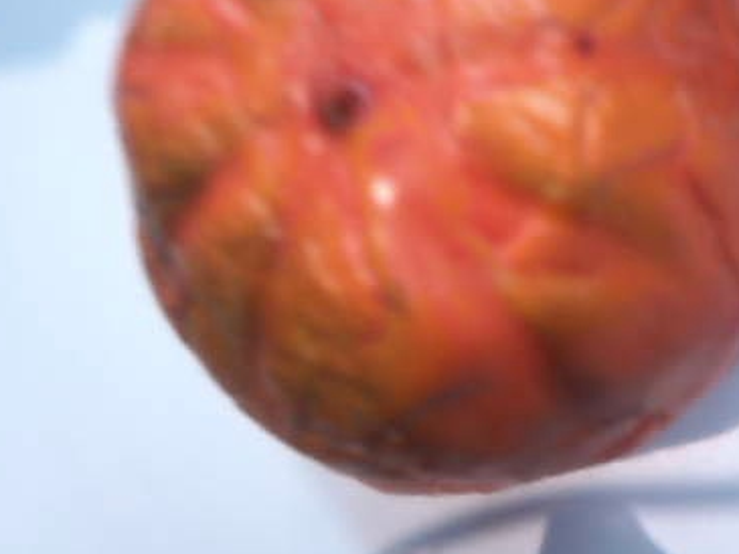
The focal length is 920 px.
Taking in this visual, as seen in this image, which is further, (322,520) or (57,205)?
(57,205)

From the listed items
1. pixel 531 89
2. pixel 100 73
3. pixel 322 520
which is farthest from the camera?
pixel 100 73

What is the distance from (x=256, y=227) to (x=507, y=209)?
0.02m

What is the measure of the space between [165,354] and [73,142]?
0.05 meters

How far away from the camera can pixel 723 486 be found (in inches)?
4.83

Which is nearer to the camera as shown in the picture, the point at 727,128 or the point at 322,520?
the point at 727,128

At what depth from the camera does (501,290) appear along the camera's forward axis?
0.07 m

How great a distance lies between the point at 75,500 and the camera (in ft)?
0.61

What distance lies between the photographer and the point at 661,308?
75mm

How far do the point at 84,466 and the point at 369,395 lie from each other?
124 mm

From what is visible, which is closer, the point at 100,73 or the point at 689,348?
the point at 689,348

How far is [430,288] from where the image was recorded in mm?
72

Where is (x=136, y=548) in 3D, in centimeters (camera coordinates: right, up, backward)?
(-4.2, -5.0, -17.8)

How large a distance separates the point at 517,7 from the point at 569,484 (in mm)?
83

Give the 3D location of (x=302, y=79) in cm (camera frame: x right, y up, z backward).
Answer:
(-0.5, 1.6, -7.6)

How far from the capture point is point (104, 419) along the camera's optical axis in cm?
18.4

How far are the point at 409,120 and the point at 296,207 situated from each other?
0.01 m

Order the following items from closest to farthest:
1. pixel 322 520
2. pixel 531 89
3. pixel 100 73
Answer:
1. pixel 531 89
2. pixel 322 520
3. pixel 100 73

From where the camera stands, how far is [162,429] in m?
0.18

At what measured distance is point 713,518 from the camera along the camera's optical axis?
12.3 centimetres

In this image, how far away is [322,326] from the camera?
0.250 feet

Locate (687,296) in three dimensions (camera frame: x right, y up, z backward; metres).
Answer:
(0.027, -0.002, -0.076)
